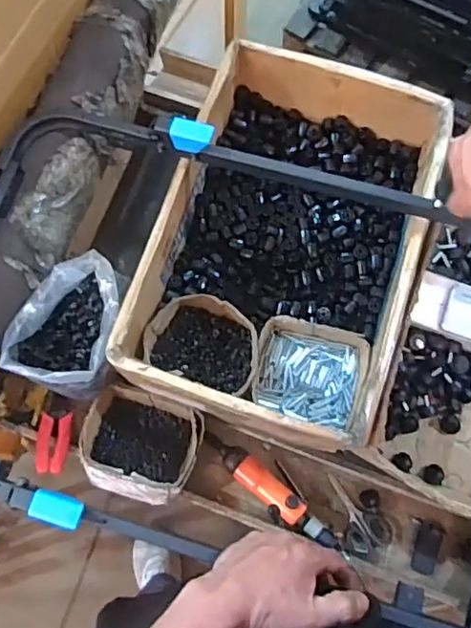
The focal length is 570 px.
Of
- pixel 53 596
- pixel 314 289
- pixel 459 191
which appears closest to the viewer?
pixel 459 191

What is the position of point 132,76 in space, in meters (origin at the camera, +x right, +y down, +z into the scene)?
(-0.156, -0.357, 0.848)

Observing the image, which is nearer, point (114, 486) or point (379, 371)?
point (379, 371)

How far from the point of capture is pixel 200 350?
2.821ft

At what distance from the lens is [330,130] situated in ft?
3.058

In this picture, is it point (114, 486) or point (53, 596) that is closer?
point (114, 486)

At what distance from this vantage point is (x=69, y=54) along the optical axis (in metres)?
0.851

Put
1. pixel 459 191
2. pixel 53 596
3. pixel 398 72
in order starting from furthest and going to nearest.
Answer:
pixel 398 72 > pixel 53 596 > pixel 459 191

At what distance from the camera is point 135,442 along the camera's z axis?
2.816ft

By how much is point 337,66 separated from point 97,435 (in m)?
0.652

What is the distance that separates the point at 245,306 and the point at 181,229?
0.508 ft

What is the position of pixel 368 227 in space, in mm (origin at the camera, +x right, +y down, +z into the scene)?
(206, -135, 880)

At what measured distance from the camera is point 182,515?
4.680 ft

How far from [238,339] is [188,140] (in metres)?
0.299

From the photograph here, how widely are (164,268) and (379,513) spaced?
496mm

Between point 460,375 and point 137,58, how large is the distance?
678 millimetres

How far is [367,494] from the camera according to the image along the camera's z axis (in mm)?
866

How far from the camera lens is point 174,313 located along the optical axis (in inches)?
33.87

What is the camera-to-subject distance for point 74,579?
4.675 feet

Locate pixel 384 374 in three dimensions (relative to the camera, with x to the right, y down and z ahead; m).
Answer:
(0.187, 0.076, 0.717)

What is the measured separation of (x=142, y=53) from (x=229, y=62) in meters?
0.138

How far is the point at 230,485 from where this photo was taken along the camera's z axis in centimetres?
88.1

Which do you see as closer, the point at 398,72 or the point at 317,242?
the point at 317,242
